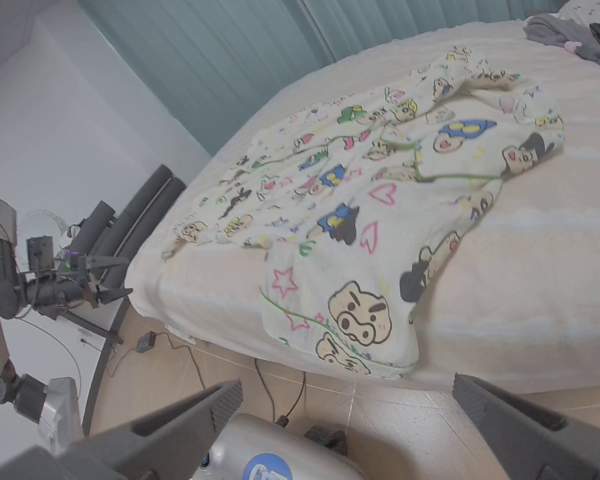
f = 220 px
Question: Could you estimate how far pixel <515, 428> is from the camera? A rough figure will do.
Answer: 3 centimetres.

Question: Checking: how far is pixel <337, 267> from my camera right now? A rough figure will do.
Answer: 17 centimetres.

Question: What's the z-distance of pixel <372, 408> from the camera? A rough figure will do.
Answer: 41 centimetres.

Question: Pixel <405, 138>: how much farther than pixel <201, 399>? A rough figure will do.
Answer: 17 centimetres.

Question: What's the depth to pixel <535, 345>? A rough figure will do.
Answer: 8 centimetres.

